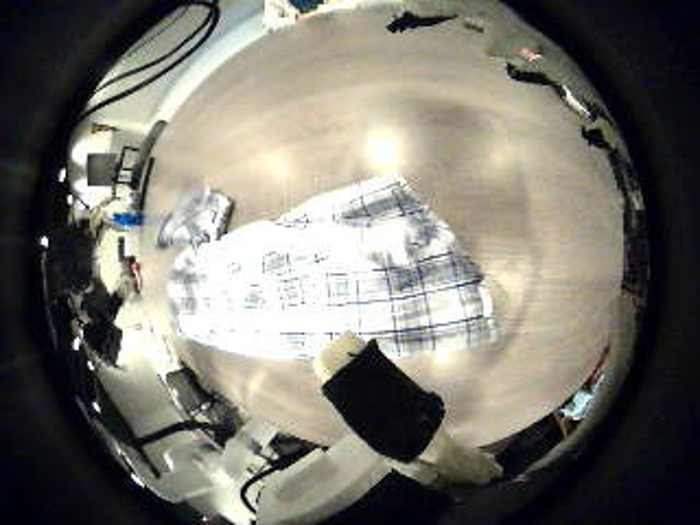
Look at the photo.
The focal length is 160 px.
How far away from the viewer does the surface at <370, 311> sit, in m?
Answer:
0.153 m.
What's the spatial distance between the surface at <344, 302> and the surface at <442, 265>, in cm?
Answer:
They're about 10.1 cm apart.
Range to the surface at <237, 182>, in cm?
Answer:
Somewhere near 22.6 cm.
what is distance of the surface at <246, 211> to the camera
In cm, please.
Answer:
22.2 cm or so.
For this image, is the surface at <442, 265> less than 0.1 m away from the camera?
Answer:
Nope.
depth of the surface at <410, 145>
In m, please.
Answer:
The camera is 0.151 m from the surface at <410, 145>.
